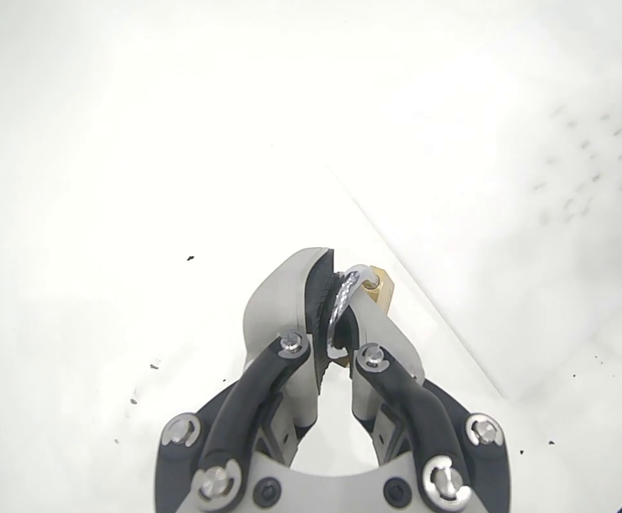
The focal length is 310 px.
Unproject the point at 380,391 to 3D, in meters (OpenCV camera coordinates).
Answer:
(0.018, 0.036, 0.078)

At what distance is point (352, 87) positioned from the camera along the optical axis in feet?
0.711

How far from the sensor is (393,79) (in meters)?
0.216

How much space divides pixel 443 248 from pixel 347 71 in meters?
0.139

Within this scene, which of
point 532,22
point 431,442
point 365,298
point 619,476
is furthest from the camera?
point 532,22

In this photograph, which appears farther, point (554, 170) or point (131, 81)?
point (131, 81)

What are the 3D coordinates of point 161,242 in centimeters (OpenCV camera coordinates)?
(-9.5, -0.8, 20.6)

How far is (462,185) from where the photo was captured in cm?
19.8

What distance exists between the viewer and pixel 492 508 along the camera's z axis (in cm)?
5.4

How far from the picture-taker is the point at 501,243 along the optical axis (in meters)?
0.190

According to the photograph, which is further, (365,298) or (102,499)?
(102,499)

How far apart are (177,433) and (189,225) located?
153 mm

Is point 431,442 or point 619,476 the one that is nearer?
point 431,442

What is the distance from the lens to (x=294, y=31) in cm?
22.8

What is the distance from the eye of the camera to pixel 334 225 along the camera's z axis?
20.0 cm

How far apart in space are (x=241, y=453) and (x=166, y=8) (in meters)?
0.299

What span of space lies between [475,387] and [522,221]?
0.368 feet

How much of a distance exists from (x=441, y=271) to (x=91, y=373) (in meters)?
0.228

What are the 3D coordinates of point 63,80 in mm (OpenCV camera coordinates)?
(-177, -126, 232)

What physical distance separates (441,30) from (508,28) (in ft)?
0.169

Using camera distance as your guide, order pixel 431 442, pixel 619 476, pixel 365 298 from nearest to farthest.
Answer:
pixel 431 442 → pixel 365 298 → pixel 619 476

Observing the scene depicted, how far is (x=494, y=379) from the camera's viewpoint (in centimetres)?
17.6

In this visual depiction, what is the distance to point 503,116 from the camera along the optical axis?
8.09 inches
